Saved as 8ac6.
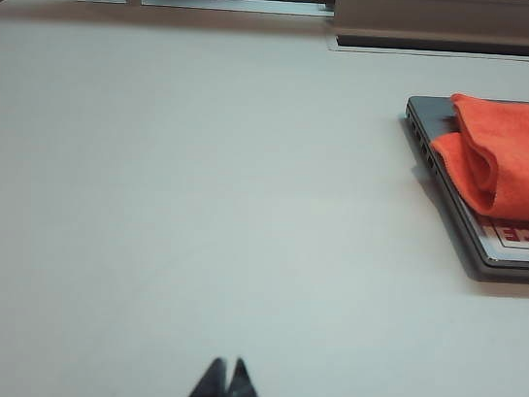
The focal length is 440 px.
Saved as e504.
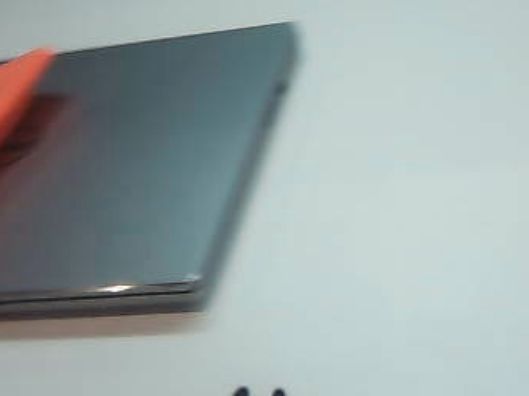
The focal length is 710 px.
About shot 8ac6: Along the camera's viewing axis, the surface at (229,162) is 37 cm out.
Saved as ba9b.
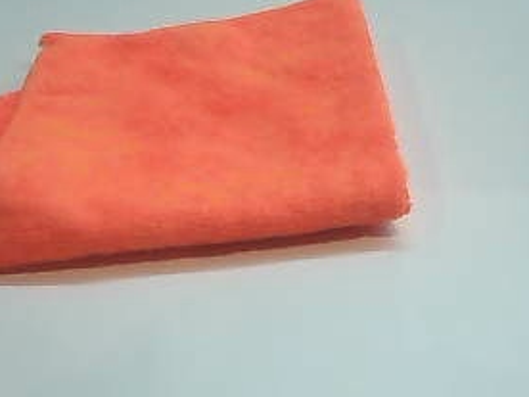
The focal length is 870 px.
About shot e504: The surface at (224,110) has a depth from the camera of 41 cm.
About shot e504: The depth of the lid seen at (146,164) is 39 cm.
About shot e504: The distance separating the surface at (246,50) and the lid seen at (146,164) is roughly 11 cm.
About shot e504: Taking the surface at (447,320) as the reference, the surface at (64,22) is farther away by 36 cm.
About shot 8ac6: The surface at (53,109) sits 44 cm from the camera.
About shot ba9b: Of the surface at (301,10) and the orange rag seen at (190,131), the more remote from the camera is the surface at (301,10).
